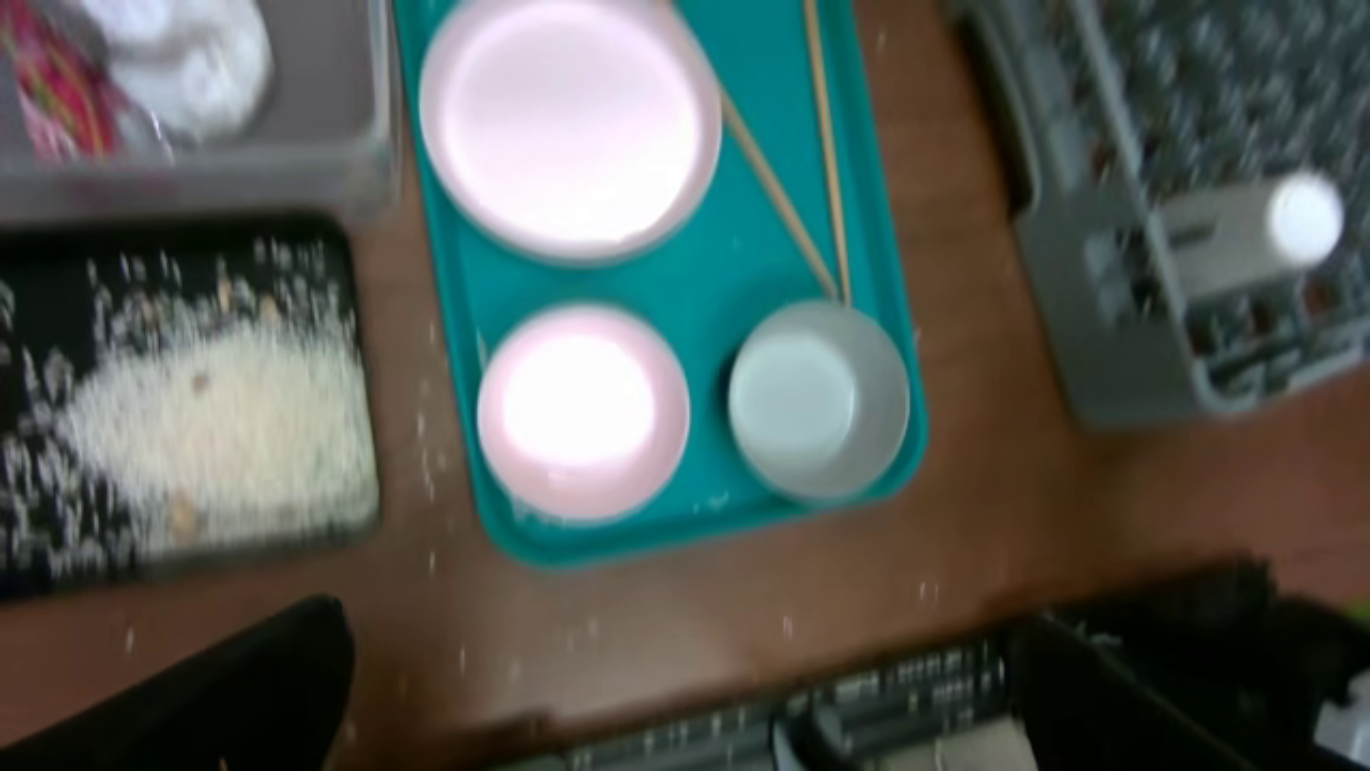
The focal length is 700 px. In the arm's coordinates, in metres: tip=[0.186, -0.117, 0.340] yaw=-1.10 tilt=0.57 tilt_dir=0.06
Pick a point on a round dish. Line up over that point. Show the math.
Round dish: at (583, 410)
Spot straight below the gripper: (546, 477)
Offset right in the image ≈ 0.023 m
Offset up in the image ≈ 0.040 m
Image right, in the arm's axes = (cos(yaw), sin(yaw)) = (cos(-1.10), sin(-1.10)) = (0.454, -0.891)
Image up, in the arm's axes = (-sin(yaw), cos(yaw)) = (0.891, 0.454)
Move = offset right · image right + offset up · image up = 0.023 · (0.454, -0.891) + 0.040 · (0.891, 0.454) = (0.046, -0.002) m
Target = tip + move = (0.186, -0.117) + (0.046, -0.002) = (0.232, -0.119) m
Distance to move = √(0.046² + (-0.002)²) = 0.046 m
Lined up before moving (within 0.02 m)? 0.046 ≥ 0.02, so no
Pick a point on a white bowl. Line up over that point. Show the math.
White bowl: at (568, 88)
Spot straight below the gripper: (546, 477)
Offset right in the image ≈ 0.010 m
Offset up in the image ≈ 0.246 m
Image right, in the arm's axes = (cos(yaw), sin(yaw)) = (cos(-1.10), sin(-1.10)) = (0.454, -0.891)
Image up, in the arm's axes = (-sin(yaw), cos(yaw)) = (0.891, 0.454)
Move = offset right · image right + offset up · image up = 0.010 · (0.454, -0.891) + 0.246 · (0.891, 0.454) = (0.224, 0.103) m
Target = tip + move = (0.186, -0.117) + (0.224, 0.103) = (0.410, -0.014) m
Distance to move = √(0.224² + 0.103²) = 0.247 m
Lined up before moving (within 0.02 m)? 0.247 ≥ 0.02, so no
